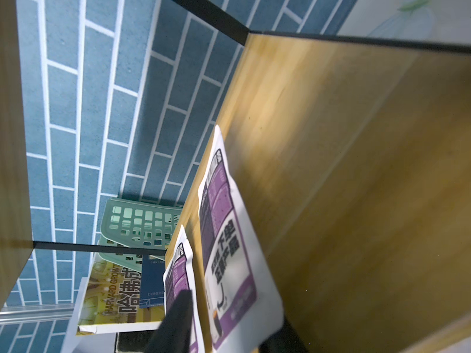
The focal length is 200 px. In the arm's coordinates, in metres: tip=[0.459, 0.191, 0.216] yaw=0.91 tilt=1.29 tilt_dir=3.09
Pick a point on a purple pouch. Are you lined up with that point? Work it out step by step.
Purple pouch: at (225, 254)
Where the gripper would land if lowered straight down: (218, 295)
Offset right in the picture ~ 0.006 m
Offset up in the picture ~ 0.017 m
Picture right, in the arm's axes = (cos(yaw), sin(yaw)) = (cos(0.91), sin(0.91)) = (0.614, 0.790)
Picture up, in the arm's axes = (-sin(yaw), cos(yaw)) = (-0.790, 0.614)
Move = offset right * picture right + offset up * picture up = 0.006 * (0.614, 0.790) + 0.017 * (-0.790, 0.614) = (-0.010, 0.015) m
Target = tip + move = (0.459, 0.191) + (-0.010, 0.015) = (0.449, 0.206) m
Length of the move = sqrt((-0.010)**2 + 0.015**2) = 0.018 m
Lined up (within 0.02 m)? 0.018 < 0.02, so yes
